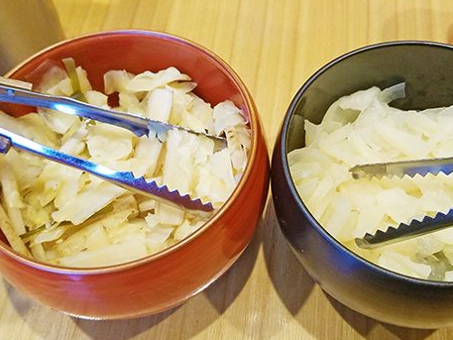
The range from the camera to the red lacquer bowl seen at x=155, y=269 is 37.6 centimetres.
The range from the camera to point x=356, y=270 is 37.2 centimetres.
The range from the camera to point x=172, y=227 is 41.6 centimetres.
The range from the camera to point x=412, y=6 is 56.6 centimetres.
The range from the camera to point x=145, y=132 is 43.0 centimetres.
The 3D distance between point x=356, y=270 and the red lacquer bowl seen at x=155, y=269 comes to 8.3 centimetres.
